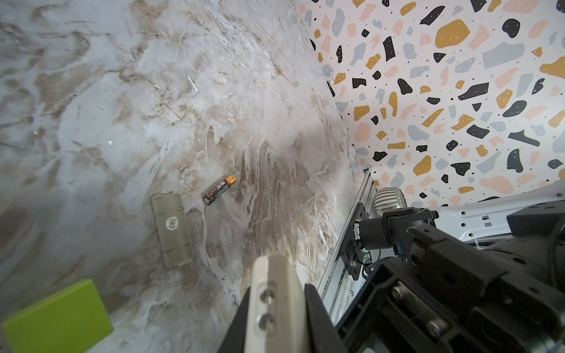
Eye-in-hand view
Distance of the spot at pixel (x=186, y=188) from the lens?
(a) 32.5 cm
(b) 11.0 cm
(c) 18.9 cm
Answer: c
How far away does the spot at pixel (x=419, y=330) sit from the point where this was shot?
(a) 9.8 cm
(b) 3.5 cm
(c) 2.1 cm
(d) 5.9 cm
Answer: a
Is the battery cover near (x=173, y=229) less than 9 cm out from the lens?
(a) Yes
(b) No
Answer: b
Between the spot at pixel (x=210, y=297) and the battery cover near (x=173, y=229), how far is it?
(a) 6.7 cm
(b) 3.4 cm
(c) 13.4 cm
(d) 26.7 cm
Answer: a
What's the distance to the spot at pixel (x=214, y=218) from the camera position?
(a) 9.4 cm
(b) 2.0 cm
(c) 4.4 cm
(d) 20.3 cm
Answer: d
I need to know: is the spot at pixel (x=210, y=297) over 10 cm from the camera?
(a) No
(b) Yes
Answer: b
